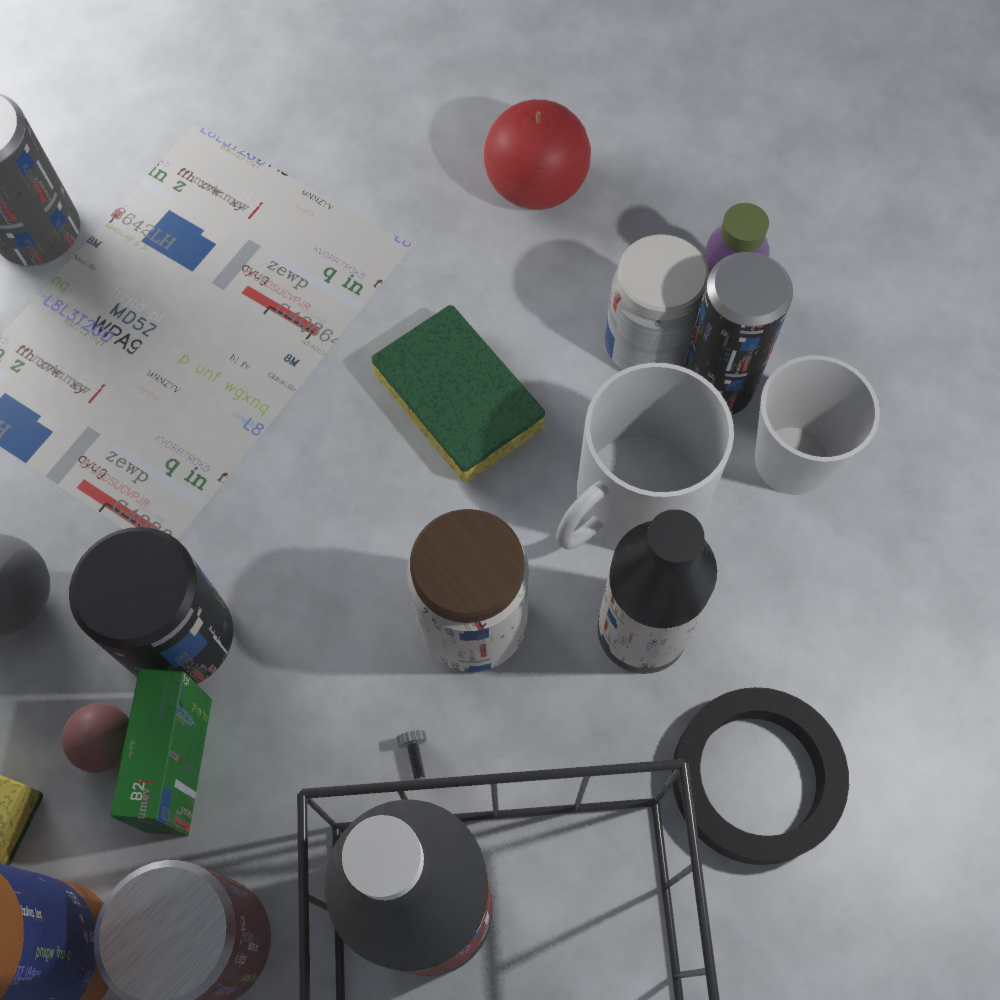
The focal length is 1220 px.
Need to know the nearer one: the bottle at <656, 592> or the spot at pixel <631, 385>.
the bottle at <656, 592>
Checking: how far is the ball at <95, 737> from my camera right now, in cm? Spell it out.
seventy-four centimetres
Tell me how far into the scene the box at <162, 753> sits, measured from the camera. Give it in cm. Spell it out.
seventy centimetres
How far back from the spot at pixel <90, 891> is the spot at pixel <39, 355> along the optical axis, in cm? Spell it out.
fourteen centimetres
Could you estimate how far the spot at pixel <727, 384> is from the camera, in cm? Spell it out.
eighty-two centimetres
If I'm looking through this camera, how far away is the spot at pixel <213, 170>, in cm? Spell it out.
ninety-five centimetres
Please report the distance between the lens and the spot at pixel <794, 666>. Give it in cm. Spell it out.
eighty centimetres
